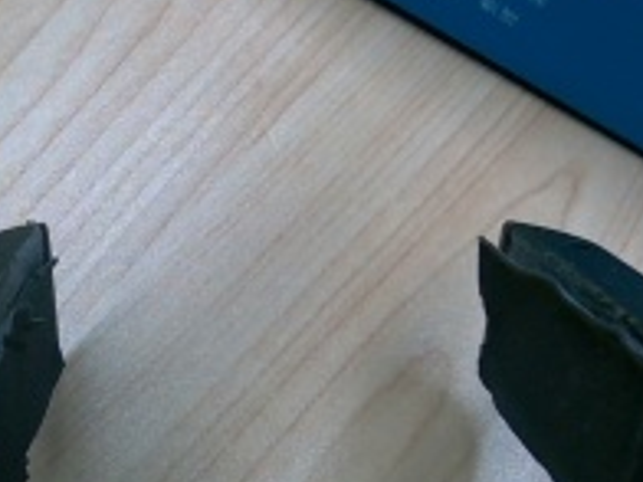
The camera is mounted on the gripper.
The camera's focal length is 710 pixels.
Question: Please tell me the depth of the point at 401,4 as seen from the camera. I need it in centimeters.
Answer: 15.1

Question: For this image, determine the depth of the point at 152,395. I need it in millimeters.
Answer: 102

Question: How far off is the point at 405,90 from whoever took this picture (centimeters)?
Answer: 14.5

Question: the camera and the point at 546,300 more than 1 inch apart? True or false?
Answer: true

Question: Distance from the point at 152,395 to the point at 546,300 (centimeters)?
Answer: 5.5

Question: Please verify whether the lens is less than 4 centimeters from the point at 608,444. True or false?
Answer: false

